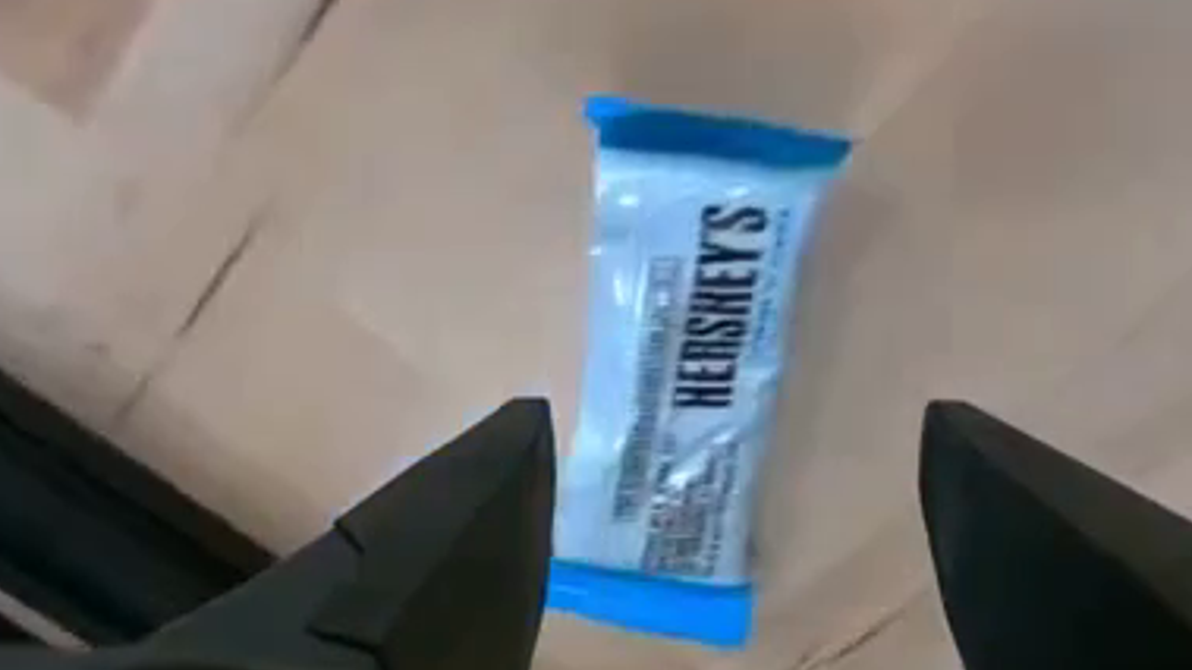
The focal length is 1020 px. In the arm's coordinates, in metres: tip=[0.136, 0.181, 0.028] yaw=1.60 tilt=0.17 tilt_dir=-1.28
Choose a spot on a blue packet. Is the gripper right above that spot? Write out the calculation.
Blue packet: at (709, 184)
Spot straight below the gripper: (770, 335)
Offset right in the image ≈ -0.008 m
Offset up in the image ≈ 0.021 m
Image right, in the arm's axes = (cos(yaw), sin(yaw)) = (cos(1.60), sin(1.60)) = (-0.029, 1.000)
Image up, in the arm's axes = (-sin(yaw), cos(yaw)) = (-1.000, -0.029)
Move = offset right · image right + offset up · image up = -0.008 · (-0.029, 1.000) + 0.021 · (-1.000, -0.029) = (-0.021, -0.009) m
Goal = tip + move = (0.136, 0.181) + (-0.021, -0.009) = (0.115, 0.172) m
Distance to move = √((-0.021)² + (-0.009)²) = 0.023 m
Lined up (within 0.02 m)? 0.023 ≥ 0.02, so no
